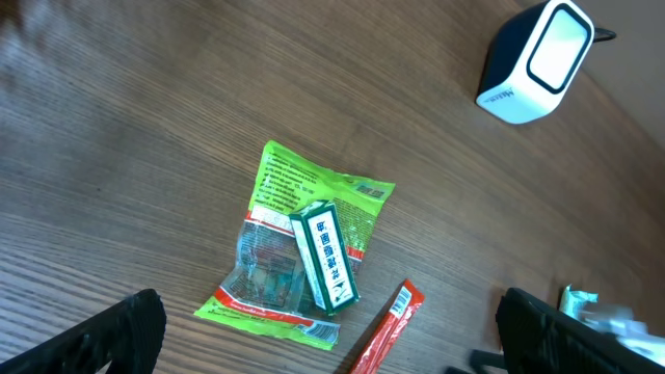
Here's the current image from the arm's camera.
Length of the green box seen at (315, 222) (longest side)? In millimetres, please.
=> 97
